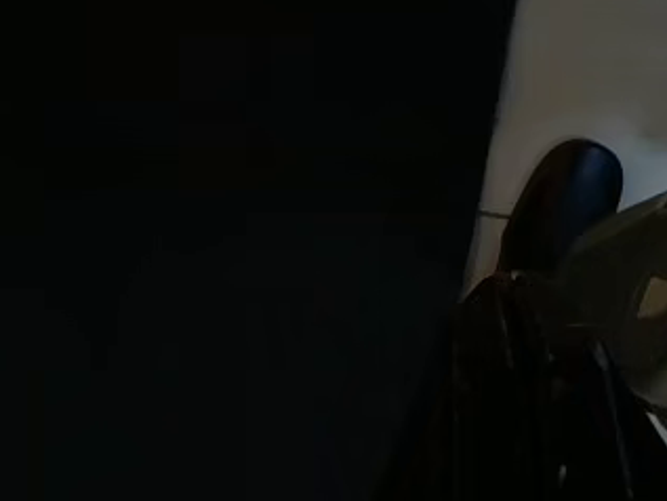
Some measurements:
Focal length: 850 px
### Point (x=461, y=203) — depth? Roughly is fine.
58 cm

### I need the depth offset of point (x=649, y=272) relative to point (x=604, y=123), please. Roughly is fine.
-28 cm

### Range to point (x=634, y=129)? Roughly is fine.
57 cm

